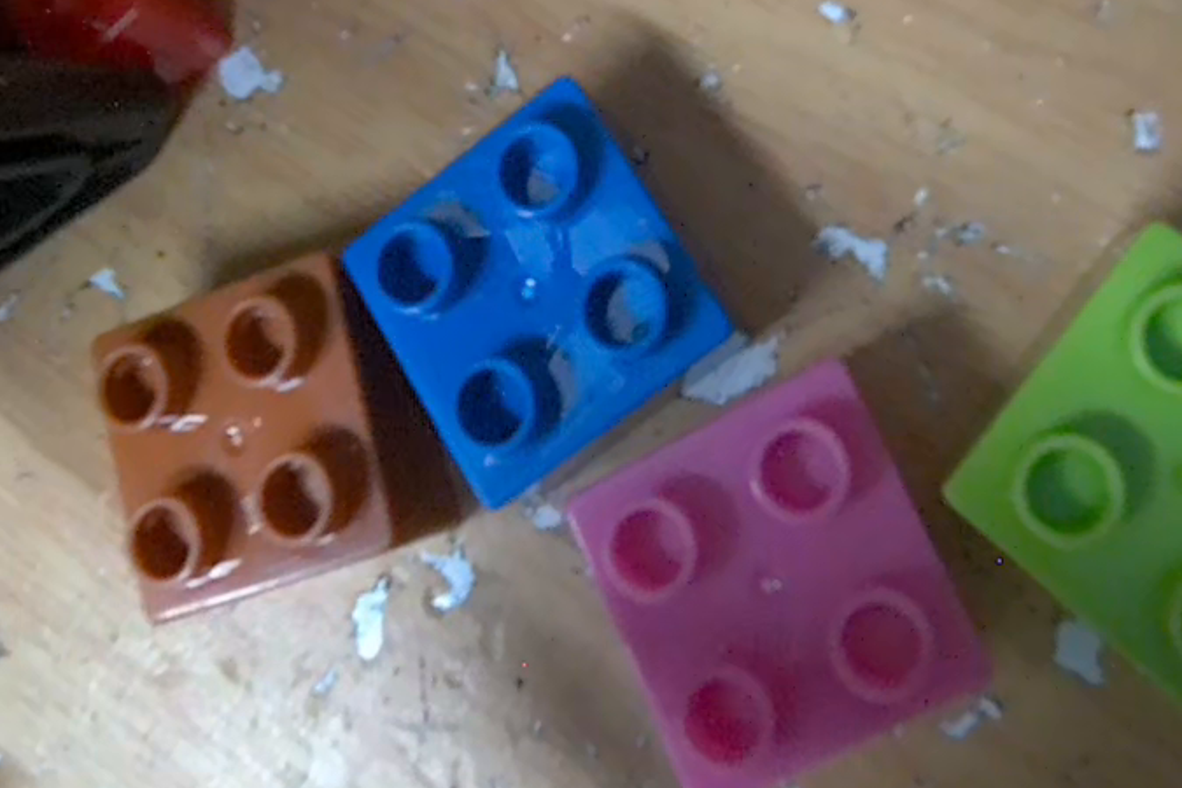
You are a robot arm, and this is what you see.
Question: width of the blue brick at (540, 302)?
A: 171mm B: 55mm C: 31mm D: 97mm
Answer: C: 31mm

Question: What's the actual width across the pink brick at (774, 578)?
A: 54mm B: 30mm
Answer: B: 30mm

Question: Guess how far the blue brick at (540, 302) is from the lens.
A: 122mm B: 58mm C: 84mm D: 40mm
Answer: A: 122mm

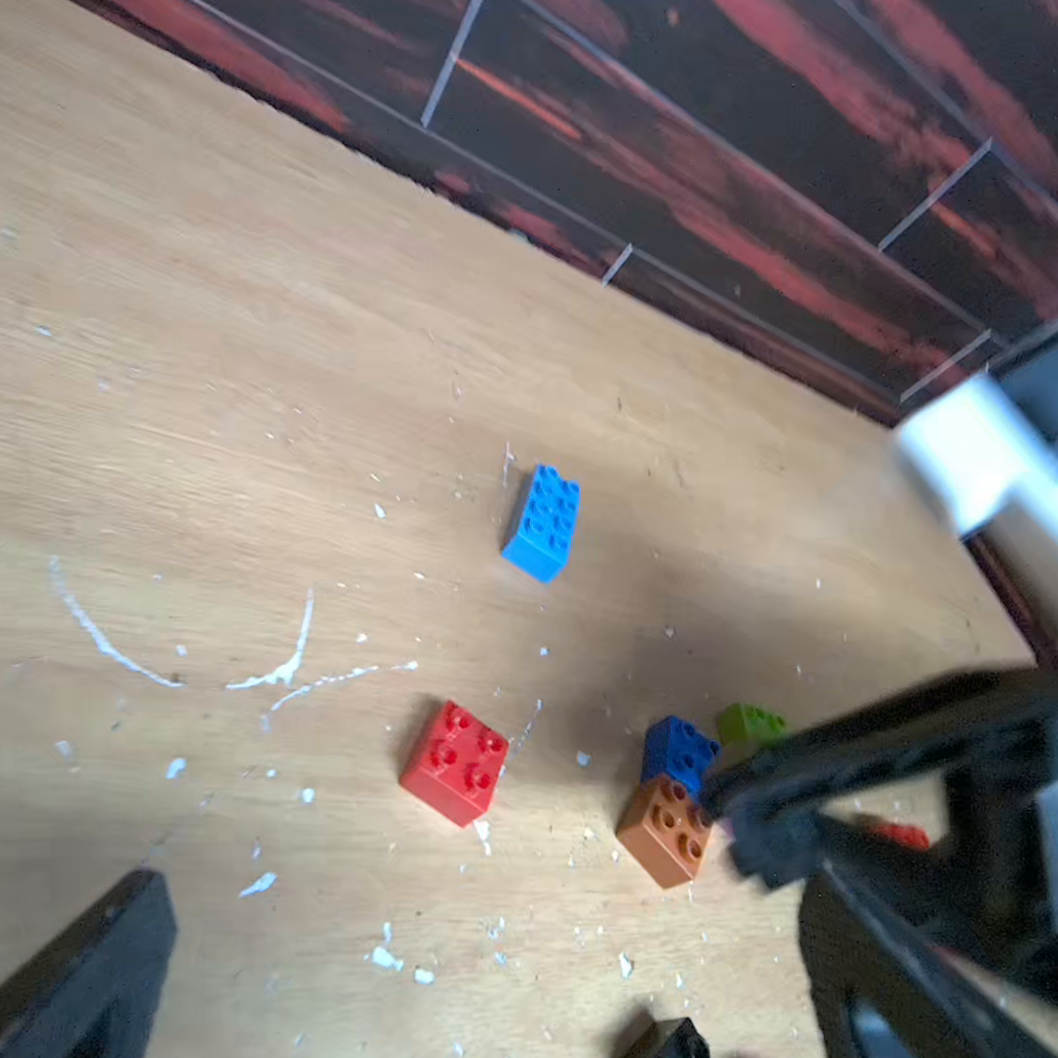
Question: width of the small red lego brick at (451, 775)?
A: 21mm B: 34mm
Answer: B: 34mm

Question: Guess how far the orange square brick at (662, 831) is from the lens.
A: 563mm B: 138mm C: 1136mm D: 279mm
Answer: D: 279mm

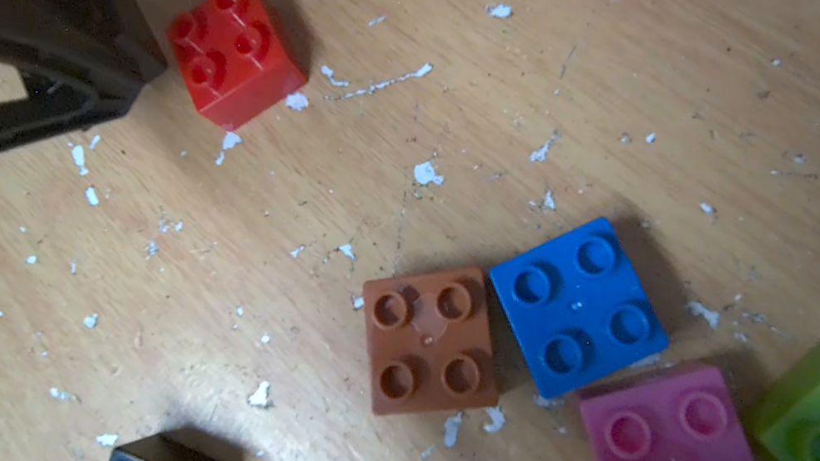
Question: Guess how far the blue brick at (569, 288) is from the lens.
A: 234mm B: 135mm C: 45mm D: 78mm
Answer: B: 135mm

